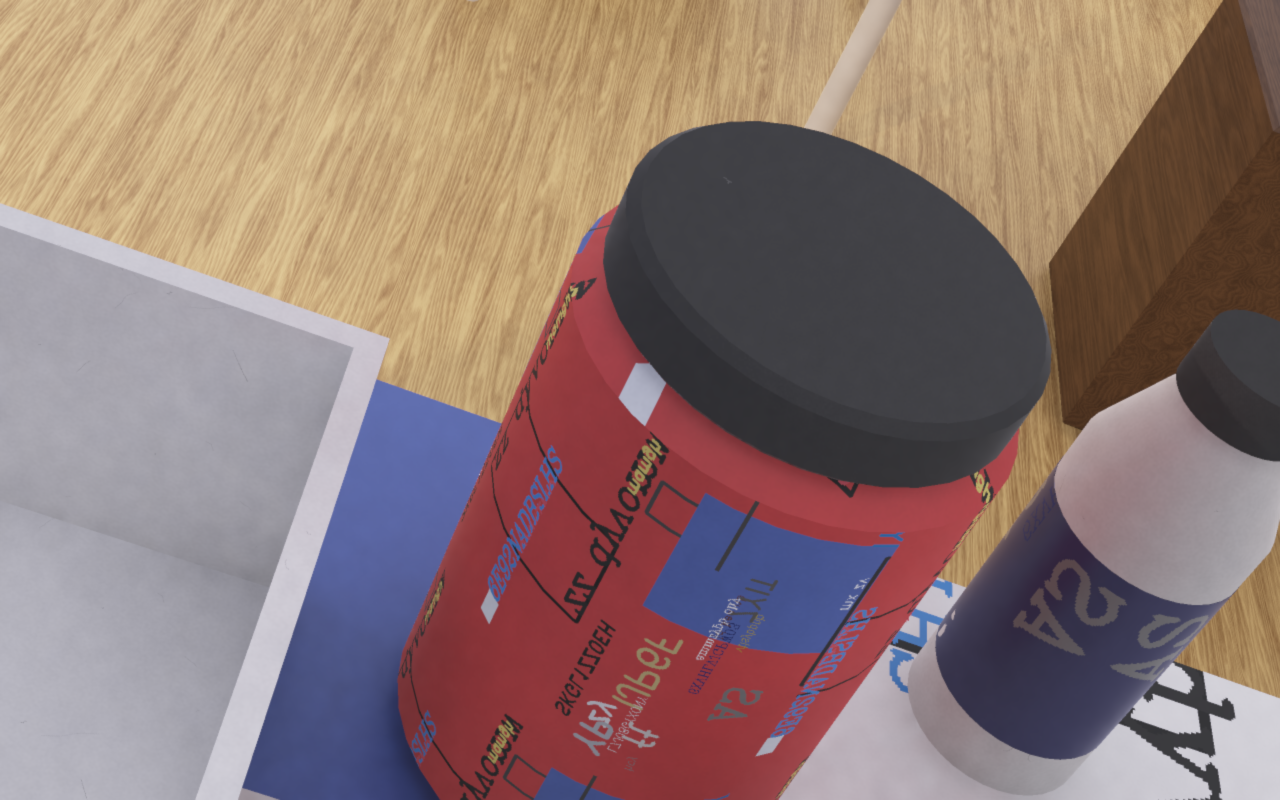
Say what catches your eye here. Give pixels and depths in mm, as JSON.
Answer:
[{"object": "jar", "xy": [722, 476], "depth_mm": 290}]

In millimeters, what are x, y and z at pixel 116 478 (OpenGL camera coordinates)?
(-106, -16, -374)

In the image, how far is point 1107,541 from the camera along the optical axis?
1.248 feet

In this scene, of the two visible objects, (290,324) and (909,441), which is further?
(290,324)

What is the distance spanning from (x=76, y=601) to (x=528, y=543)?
10.6cm

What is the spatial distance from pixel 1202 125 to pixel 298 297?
0.798 m

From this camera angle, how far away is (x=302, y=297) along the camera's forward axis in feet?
4.794

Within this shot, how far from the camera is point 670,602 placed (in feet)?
1.010

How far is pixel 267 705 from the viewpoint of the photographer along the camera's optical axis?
282 mm

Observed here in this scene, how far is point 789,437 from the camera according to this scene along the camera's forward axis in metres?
0.285

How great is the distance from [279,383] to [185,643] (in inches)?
2.39

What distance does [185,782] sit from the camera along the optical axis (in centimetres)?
35.1

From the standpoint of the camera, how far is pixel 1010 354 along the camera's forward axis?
1.007 ft

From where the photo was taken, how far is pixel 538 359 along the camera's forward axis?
322 mm

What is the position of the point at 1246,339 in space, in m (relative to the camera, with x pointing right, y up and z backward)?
(0.121, 0.012, -0.369)

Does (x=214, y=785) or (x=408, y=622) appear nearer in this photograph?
(x=214, y=785)

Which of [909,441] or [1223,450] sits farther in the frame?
[1223,450]
